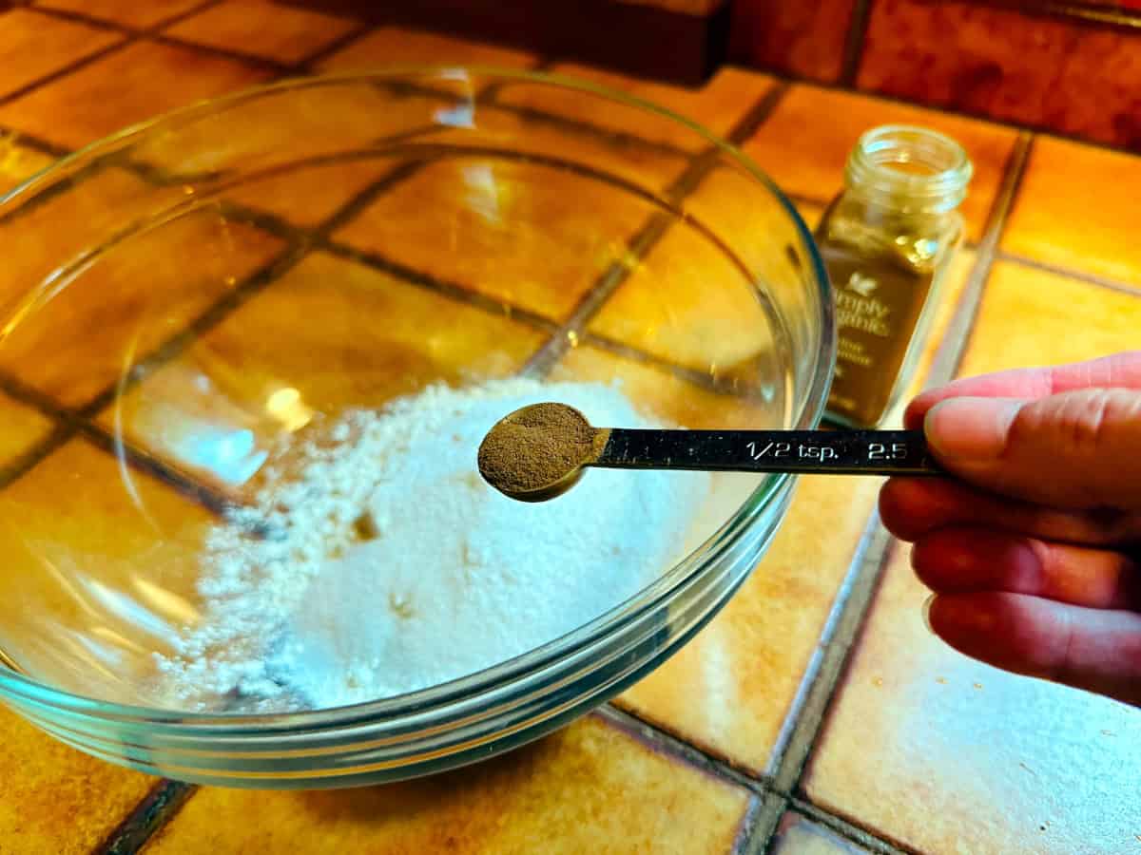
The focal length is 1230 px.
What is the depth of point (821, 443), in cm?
23.1
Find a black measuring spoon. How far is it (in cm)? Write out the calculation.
Position in the image: (581, 445)
Edges: (481, 451), (930, 455)
Apparent size = sqrt((930 - 481)^2 + (455 - 451)^2) = 449 px
True size ≈ 9.0 cm
Distance = focal length * true size / apparent size = 1230 * 9.0 / 449 = 24.7 cm
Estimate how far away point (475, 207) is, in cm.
37.4
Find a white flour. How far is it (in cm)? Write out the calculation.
Position in the image: (418, 558)
Edges: (159, 657), (706, 475)
Apparent size = sqrt((706 - 159)^2 + (657 - 475)^2) = 576 px
True size ≈ 13.4 cm
Distance = focal length * true size / apparent size = 1230 * 13.4 / 576 = 28.6 cm
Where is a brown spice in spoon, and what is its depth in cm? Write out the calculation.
Position in the image: (537, 448)
Edges: (479, 469), (607, 429)
Apparent size = sqrt((607 - 479)^2 + (469 - 429)^2) = 134 px
True size ≈ 2.8 cm
Distance = focal length * true size / apparent size = 1230 * 2.8 / 134 = 25.7 cm
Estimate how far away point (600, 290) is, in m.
0.364
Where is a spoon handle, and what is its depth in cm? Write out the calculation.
Position in the image: (771, 451)
Edges: (604, 448), (932, 458)
Apparent size = sqrt((932 - 604)^2 + (458 - 448)^2) = 328 px
True size ≈ 6.3 cm
Distance = focal length * true size / apparent size = 1230 * 6.3 / 328 = 23.6 cm
